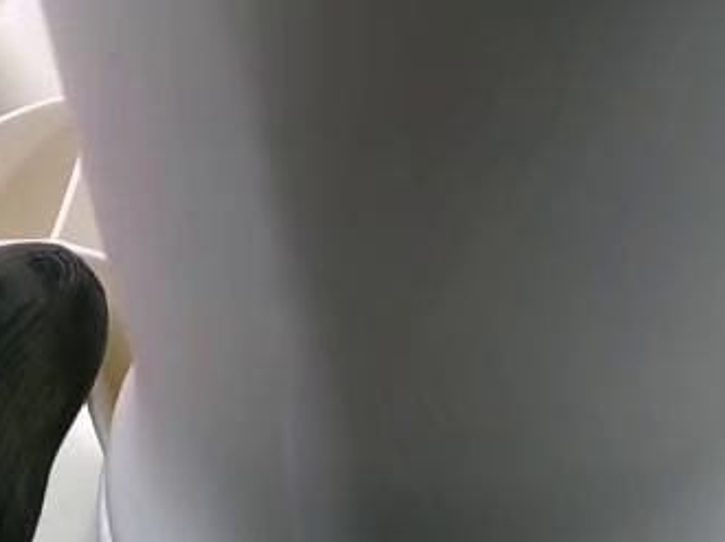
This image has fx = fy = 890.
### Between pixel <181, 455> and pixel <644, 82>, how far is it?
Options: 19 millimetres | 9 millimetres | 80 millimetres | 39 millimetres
39 millimetres

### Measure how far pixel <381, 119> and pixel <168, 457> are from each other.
31 millimetres

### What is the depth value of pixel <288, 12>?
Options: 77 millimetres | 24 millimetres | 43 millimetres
43 millimetres

